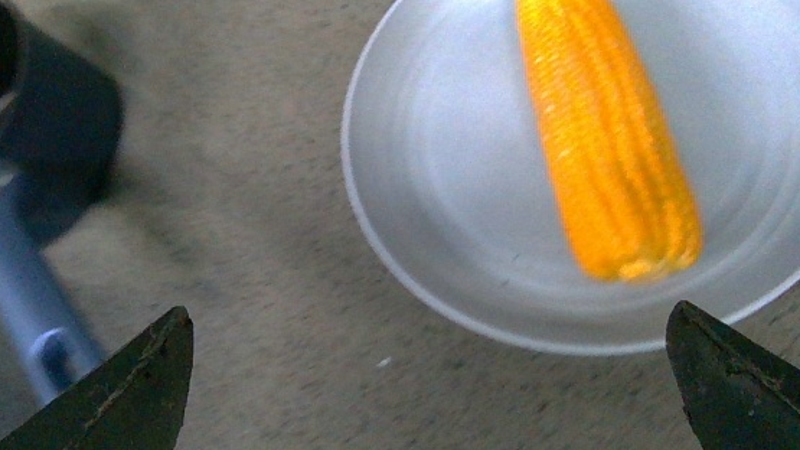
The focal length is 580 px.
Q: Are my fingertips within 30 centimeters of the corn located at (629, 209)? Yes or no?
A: yes
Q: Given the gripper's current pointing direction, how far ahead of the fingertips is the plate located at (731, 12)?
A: 19.1 centimeters
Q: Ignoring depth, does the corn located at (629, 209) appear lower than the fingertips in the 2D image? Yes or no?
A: no
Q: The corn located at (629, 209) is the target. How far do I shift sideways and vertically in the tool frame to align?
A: 8.3 centimeters right, 4.2 centimeters down
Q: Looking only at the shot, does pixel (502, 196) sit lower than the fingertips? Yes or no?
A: no
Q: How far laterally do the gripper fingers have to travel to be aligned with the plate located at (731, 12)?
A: 15.1 centimeters right
